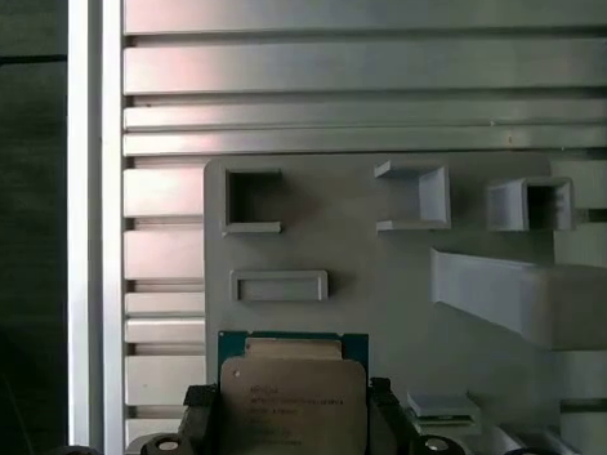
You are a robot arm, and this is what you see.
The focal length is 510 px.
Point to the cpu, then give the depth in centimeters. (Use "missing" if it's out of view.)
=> [293, 414], 15.1 centimetres
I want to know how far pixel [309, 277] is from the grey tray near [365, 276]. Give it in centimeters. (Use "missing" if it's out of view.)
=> 3.7 centimetres
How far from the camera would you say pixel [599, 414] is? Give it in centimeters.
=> 34.2 centimetres
